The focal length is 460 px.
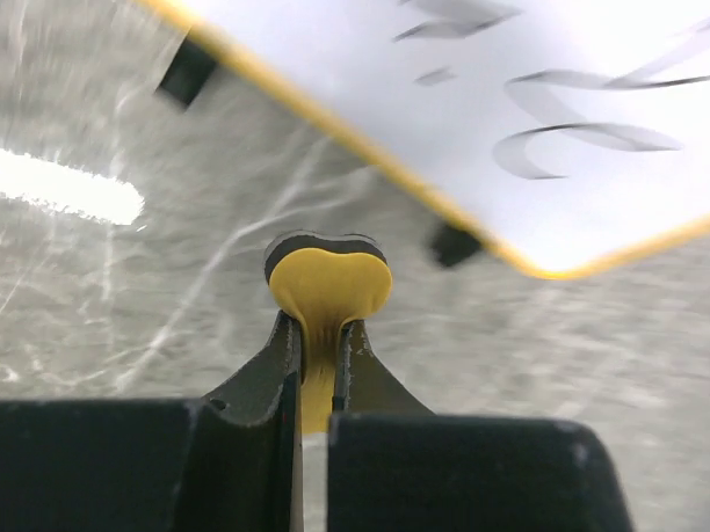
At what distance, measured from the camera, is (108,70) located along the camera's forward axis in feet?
0.587

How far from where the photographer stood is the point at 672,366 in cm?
37.2

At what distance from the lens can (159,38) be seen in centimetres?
18.0

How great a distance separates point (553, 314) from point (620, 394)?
121 mm

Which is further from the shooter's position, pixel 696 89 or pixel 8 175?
pixel 8 175

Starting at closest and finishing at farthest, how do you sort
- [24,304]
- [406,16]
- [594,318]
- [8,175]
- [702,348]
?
[406,16], [8,175], [24,304], [594,318], [702,348]

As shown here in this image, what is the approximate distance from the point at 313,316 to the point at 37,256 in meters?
0.145

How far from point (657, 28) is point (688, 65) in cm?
1.9

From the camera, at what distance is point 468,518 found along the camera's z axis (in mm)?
32

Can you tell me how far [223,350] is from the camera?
0.793 ft

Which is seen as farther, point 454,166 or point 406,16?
point 454,166

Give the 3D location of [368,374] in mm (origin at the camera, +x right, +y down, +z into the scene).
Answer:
(3, 23, 96)

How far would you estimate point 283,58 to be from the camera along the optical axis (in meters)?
0.169

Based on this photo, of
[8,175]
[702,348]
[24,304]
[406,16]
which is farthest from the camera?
[702,348]

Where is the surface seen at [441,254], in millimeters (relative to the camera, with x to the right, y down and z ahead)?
(47, -6, 250)

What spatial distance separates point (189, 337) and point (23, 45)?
14.2 cm

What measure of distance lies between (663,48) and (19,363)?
293mm

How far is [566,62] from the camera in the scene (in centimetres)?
15.6

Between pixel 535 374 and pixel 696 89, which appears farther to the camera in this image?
pixel 535 374

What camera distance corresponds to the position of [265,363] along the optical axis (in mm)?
102

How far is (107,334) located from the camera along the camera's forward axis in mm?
219

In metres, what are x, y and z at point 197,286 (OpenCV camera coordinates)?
(-0.078, 0.010, 0.224)
